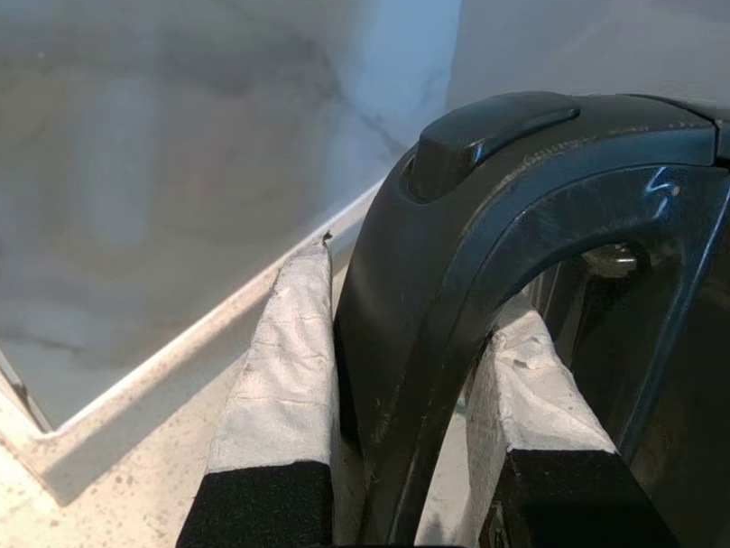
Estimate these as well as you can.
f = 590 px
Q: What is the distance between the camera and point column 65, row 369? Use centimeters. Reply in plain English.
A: The camera depth at point column 65, row 369 is 30.7 centimetres.
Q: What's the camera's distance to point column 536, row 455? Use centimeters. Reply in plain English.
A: Point column 536, row 455 sits 8.3 centimetres from the camera.
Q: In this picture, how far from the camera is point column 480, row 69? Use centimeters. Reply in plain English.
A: The depth of point column 480, row 69 is 43.2 centimetres.
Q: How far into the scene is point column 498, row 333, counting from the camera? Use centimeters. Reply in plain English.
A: Point column 498, row 333 sits 10.5 centimetres from the camera.
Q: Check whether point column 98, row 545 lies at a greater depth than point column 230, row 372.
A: no
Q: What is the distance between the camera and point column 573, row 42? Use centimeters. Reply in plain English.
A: The camera sees point column 573, row 42 at a depth of 38.6 centimetres.
